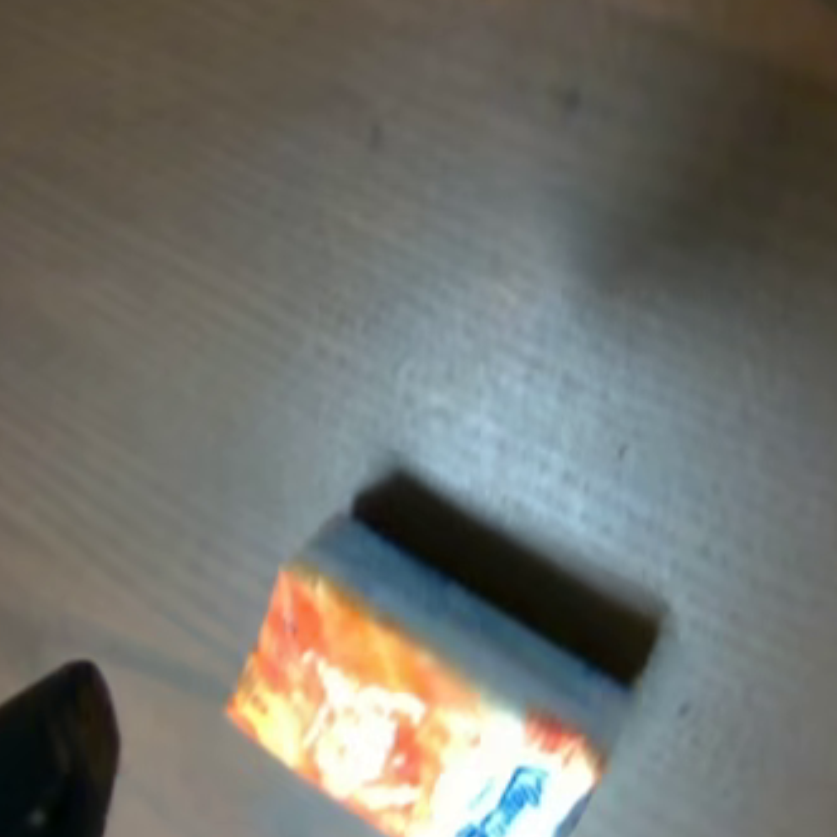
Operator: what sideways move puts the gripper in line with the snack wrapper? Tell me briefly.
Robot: From here, 1.2 centimeters to the left.
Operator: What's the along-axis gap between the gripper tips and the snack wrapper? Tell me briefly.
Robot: 4.7 centimeters or so.
